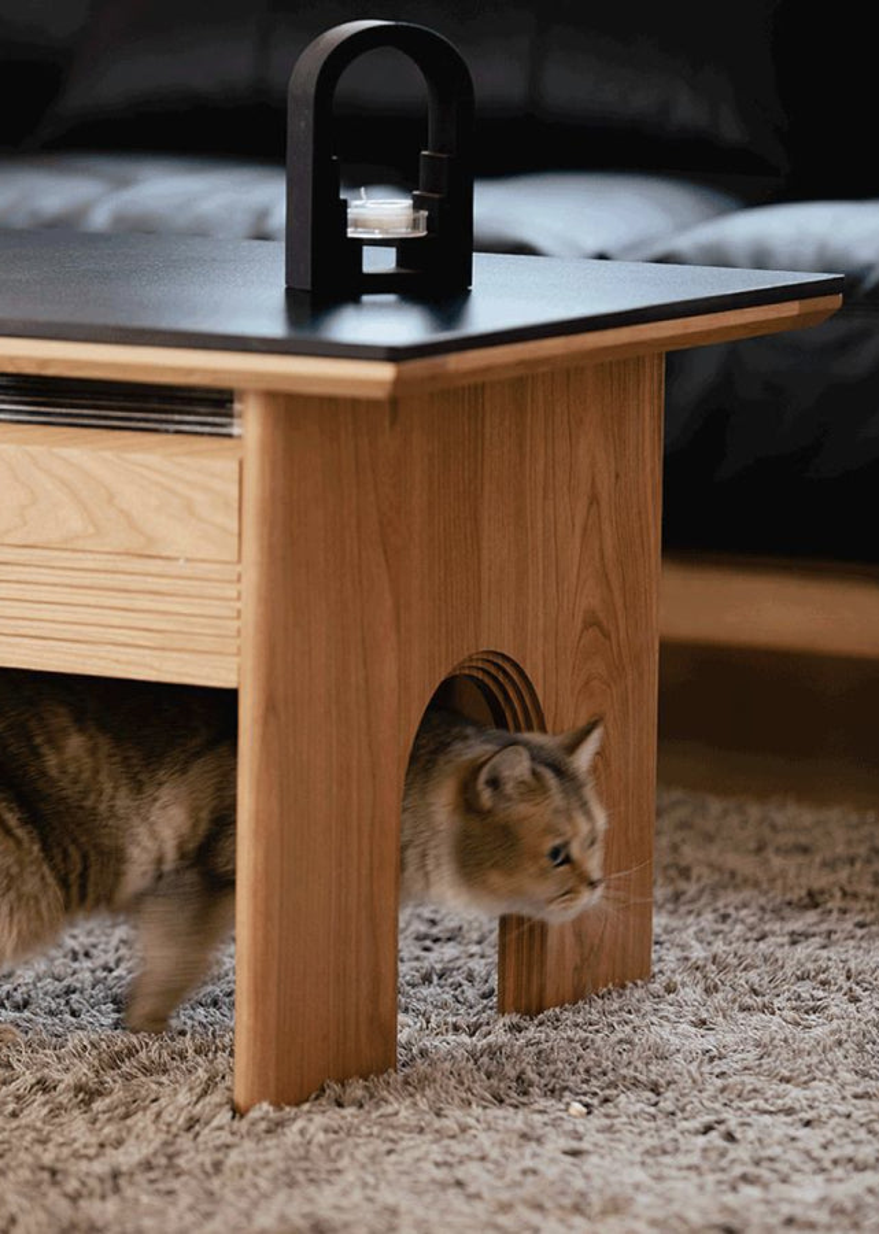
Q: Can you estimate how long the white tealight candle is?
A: Looks like 0.04 metres.
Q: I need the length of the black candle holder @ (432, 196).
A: It measures roughly 0.14 metres.
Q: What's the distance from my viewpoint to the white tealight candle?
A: 1.77 metres from the camera.
